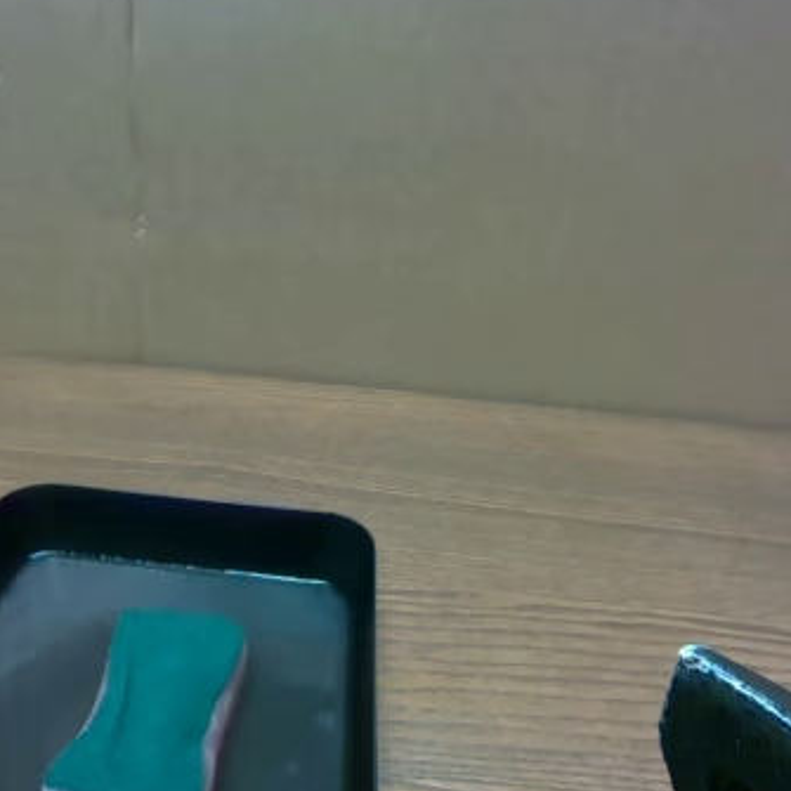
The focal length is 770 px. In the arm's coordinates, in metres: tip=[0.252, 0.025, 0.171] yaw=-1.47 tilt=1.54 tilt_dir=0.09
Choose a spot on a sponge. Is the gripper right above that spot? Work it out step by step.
Sponge: pixel (128, 782)
Where the gripper would land: below the image
Error right in the image ≈ -0.044 m
Error up in the image ≈ 0.100 m
Image right, in the arm's axes = (cos(yaw), sin(yaw)) = (cos(-1.47), sin(-1.47)) = (0.101, -0.995)
Image up, in the arm's axes = (-sin(yaw), cos(yaw)) = (0.995, 0.101)
Move = error right × image right + error up × image up = -0.044 × (0.101, -0.995) + 0.100 × (0.995, 0.101) = (0.095, 0.054) m
New position = tip + move = (0.252, 0.025) + (0.095, 0.054) = (0.347, 0.079) m
Length of the move = √(0.095² + 0.054²) = 0.109 m
Lined up (within 0.02 m)? 0.109 ≥ 0.02, so no
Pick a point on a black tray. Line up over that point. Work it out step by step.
Black tray: pixel (102, 527)
Where the gripper would land: below the image
Error right in the image ≈ -0.088 m
Error up in the image ≈ 0.255 m
Image right, in the arm's axes = (cos(yaw), sin(yaw)) = (cos(-1.47), sin(-1.47)) = (0.101, -0.995)
Image up, in the arm's axes = (-sin(yaw), cos(yaw)) = (0.995, 0.101)
Move = error right × image right + error up × image up = -0.088 × (0.101, -0.995) + 0.255 × (0.995, 0.101) = (0.245, 0.113) m
New position = tip + move = (0.252, 0.025) + (0.245, 0.113) = (0.497, 0.138) m
Length of the move = √(0.245² + 0.113²) = 0.270 m
Already lined up (within 0.02 m)? 0.270 ≥ 0.02, so no
